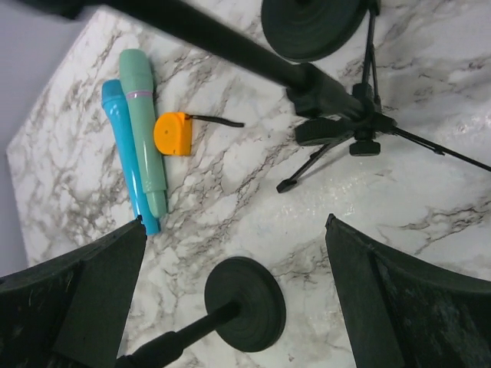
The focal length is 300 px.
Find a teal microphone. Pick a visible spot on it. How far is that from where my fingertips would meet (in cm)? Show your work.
Where the fingertips would meet: pixel (235, 225), depth ≈ 14.9 cm
Teal microphone: pixel (135, 72), depth ≈ 41.0 cm
Ahead = object depth - fingertip depth = 41.0 - 14.9 = 26.1 cm
Right of the fingertips ≈ -14.8 cm
Down from the fingertips ≈ -17.5 cm
Total distance = sqrt(ahead^2 + right^2 + down^2) = sqrt(26.1^2 + (-14.8)^2 + (-17.5)^2) = 34.7 cm
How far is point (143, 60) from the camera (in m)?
0.420
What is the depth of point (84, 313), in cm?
9.2
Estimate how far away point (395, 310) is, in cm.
8.1
